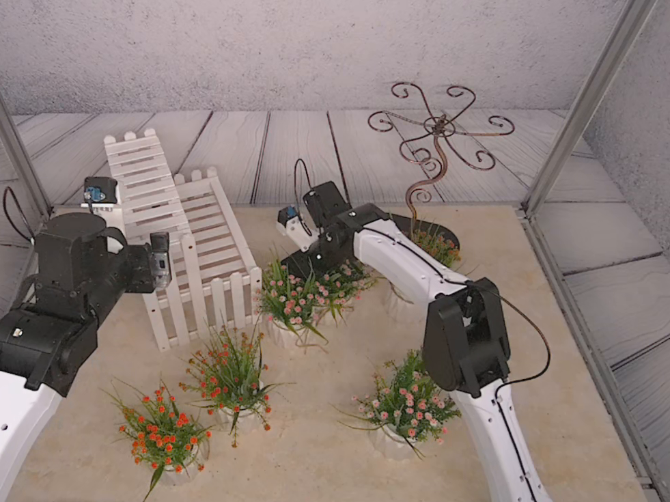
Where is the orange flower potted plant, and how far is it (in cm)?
(161, 440), 72.2 cm
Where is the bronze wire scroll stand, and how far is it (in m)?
(437, 128), 0.925 m
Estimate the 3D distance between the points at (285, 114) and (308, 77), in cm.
9.5
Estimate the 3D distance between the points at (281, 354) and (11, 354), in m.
0.590
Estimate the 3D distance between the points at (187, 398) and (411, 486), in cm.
39.1
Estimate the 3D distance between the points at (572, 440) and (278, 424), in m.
0.500
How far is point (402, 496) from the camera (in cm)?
81.8
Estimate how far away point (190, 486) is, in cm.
83.3
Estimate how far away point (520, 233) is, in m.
1.185
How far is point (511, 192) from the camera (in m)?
1.245
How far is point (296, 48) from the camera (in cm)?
97.7
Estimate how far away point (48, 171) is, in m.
1.185
